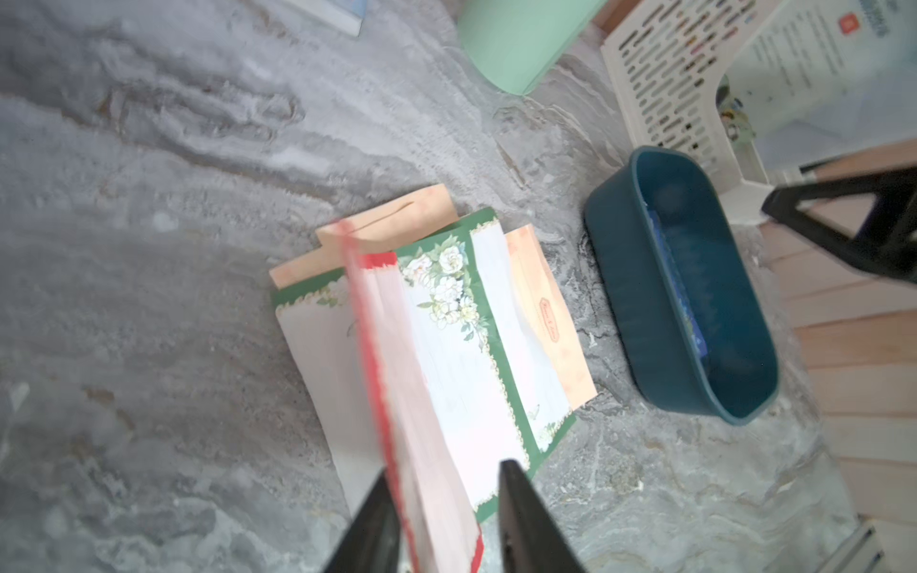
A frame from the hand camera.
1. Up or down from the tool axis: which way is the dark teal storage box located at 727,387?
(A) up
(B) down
(B)
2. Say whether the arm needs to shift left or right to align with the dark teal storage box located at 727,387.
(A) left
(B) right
(B)
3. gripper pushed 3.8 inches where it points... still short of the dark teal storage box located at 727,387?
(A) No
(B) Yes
(B)
